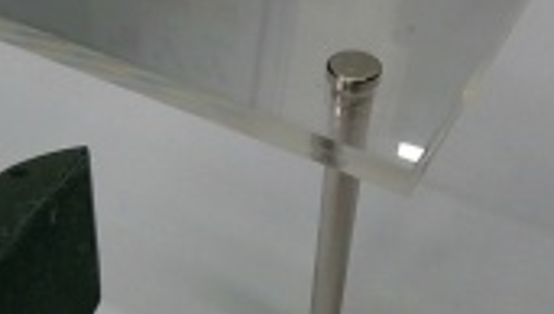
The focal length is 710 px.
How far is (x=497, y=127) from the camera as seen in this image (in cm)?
17.2

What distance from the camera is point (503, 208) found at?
0.519 feet

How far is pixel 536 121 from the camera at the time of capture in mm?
172

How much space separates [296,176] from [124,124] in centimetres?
4.8

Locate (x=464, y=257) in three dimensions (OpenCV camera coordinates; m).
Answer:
(0.041, 0.022, 0.152)

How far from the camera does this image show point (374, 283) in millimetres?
150

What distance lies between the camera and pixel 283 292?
5.93 inches

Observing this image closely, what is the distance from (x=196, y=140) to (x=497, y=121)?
0.075 meters

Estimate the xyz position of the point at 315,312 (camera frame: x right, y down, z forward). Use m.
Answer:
(0.007, 0.029, 0.132)

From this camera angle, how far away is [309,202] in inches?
6.45

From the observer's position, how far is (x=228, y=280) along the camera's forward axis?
0.154m

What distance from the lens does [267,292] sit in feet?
0.495

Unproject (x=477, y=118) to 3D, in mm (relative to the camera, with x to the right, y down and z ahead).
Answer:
(50, -10, 174)

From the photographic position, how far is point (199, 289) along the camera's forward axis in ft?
0.501
